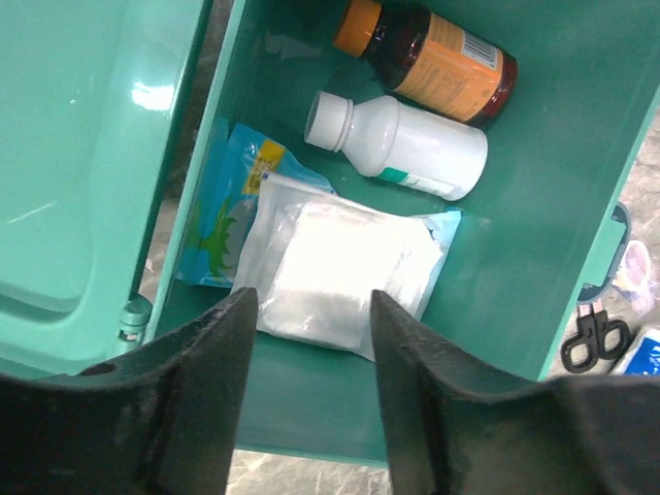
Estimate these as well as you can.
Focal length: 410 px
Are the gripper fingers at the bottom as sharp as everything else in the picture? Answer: No, the gripper fingers look blurry while the things beyond them are clearer.
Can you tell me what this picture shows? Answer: Dark gripper fingers reach over an open green box holding two bottles and some packets, with black-handled scissors and other items on the surface outside it.
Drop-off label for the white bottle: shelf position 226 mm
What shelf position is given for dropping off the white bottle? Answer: 226 mm
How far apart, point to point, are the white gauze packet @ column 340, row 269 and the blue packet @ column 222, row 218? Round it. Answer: 7 cm
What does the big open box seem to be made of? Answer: It seems to be made of smooth, glossy plastic.
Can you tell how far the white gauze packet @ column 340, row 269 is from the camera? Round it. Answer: 23 cm
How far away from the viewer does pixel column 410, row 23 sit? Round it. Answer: 21 cm
